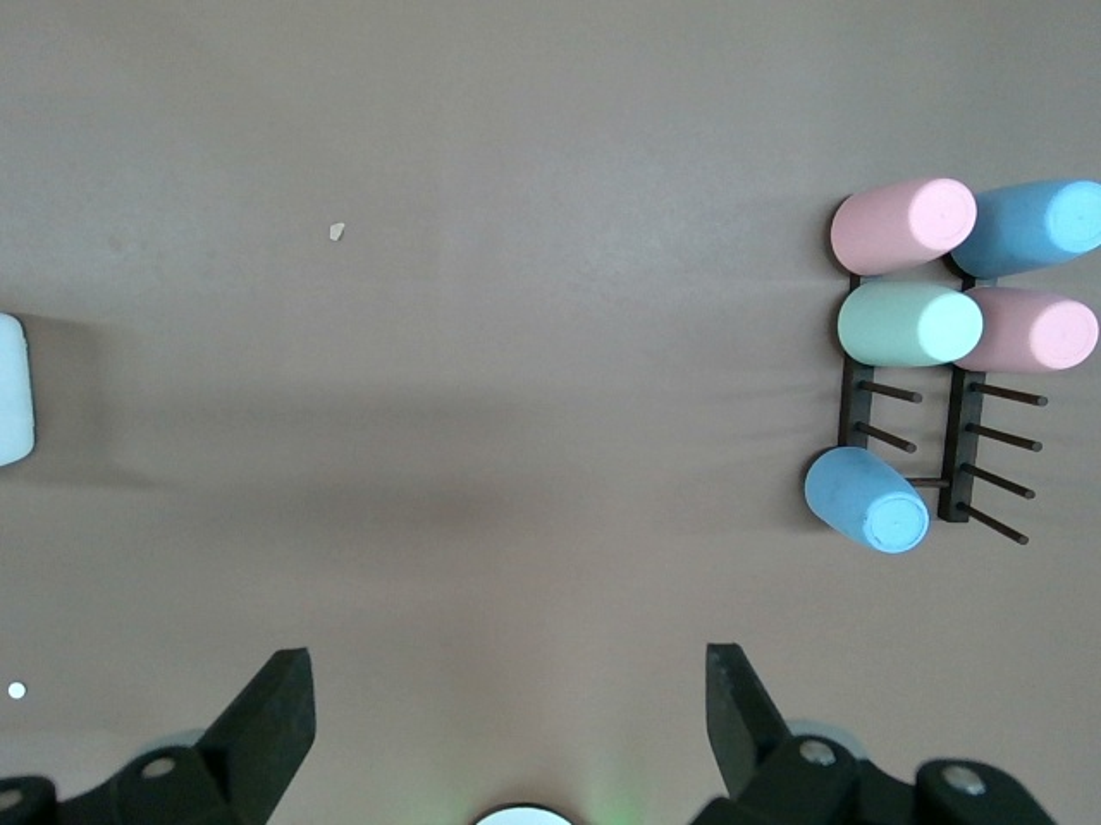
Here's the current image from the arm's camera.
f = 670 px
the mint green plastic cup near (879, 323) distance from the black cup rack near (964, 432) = 16.6 cm.
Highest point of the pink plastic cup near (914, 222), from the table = 12.2 cm.
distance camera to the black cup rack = 63.2 cm.
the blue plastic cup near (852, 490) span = 11.9 cm.
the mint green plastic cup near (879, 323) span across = 6.9 cm.
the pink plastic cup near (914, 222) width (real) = 6.6 cm.
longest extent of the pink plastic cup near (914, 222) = 12.2 cm.
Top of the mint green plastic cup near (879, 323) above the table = 12.4 cm.
